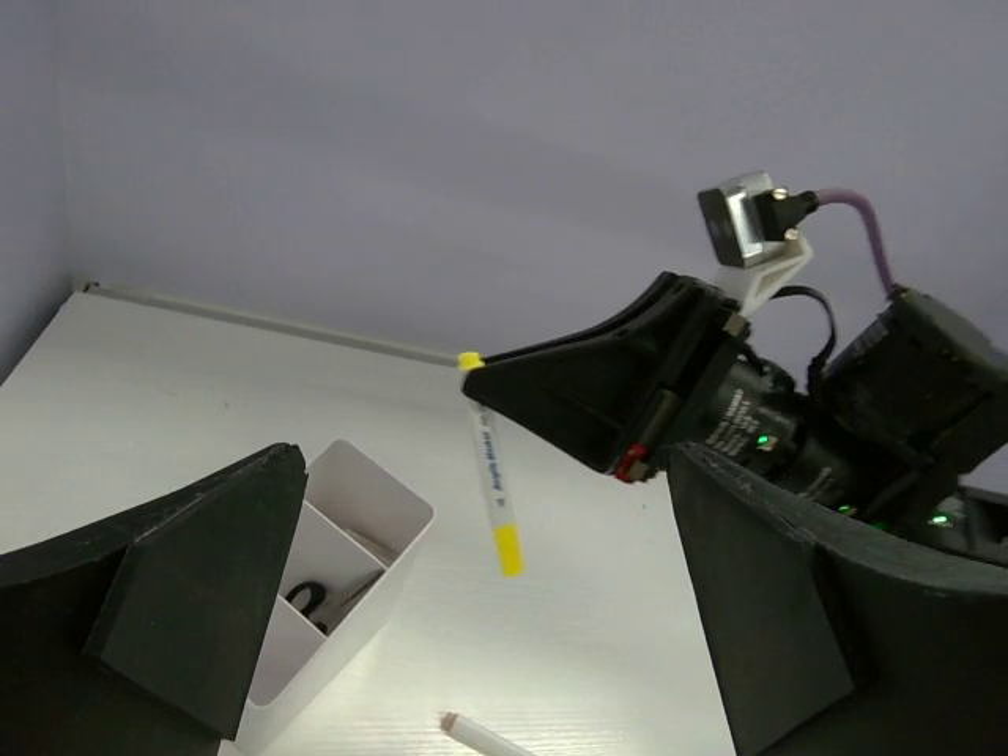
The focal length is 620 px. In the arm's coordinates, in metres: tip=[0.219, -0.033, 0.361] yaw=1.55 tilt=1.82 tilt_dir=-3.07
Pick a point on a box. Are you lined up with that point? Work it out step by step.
Box: pixel (363, 526)
Where the gripper would land if it went straight down: below the picture
Error right in the picture: about -0.013 m
Error up in the picture: about 0.203 m
Picture right, in the arm's axes = (cos(yaw), sin(yaw)) = (cos(1.55), sin(1.55)) = (0.021, 1.000)
Picture up, in the arm's axes = (-sin(yaw), cos(yaw)) = (-1.000, 0.021)
Move = error right * picture right + error up * picture up = -0.013 * (0.021, 1.000) + 0.203 * (-1.000, 0.021) = (-0.203, -0.009) m
Goal = tip + move = (0.219, -0.033) + (-0.203, -0.009) = (0.016, -0.042) m
Length of the move = sqrt((-0.203)^2 + (-0.009)^2) = 0.203 m
Lined up (within 0.02 m)? 0.203 >= 0.02, so no
